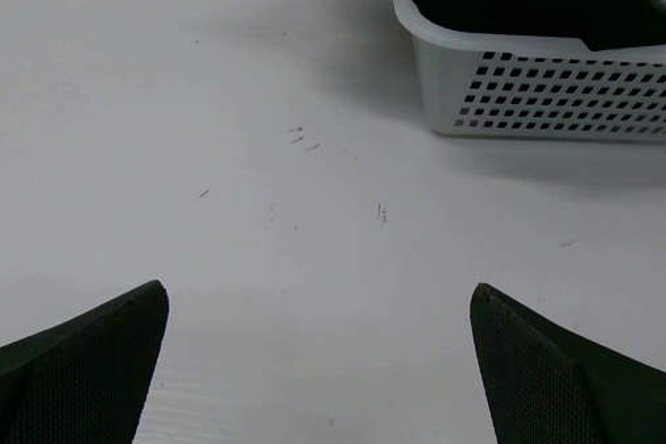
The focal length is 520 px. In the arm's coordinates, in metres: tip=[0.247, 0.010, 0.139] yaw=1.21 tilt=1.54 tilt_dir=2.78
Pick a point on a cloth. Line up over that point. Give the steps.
Cloth: at (608, 12)
Spot straight below the gripper: (320, 431)
Offset right in the image ~ 0.147 m
Offset up in the image ~ 0.182 m
Image right, in the arm's axes = (cos(yaw), sin(yaw)) = (cos(1.21), sin(1.21)) = (0.353, 0.936)
Image up, in the arm's axes = (-sin(yaw), cos(yaw)) = (-0.936, 0.353)
Move = offset right * image right + offset up * image up = 0.147 * (0.353, 0.936) + 0.182 * (-0.936, 0.353) = (-0.118, 0.202) m
New position = tip + move = (0.247, 0.010) + (-0.118, 0.202) = (0.129, 0.212) m
Distance to move = sqrt((-0.118)**2 + 0.202**2) = 0.234 m
Lined up already (within 0.02 m)? 0.234 >= 0.02, so no
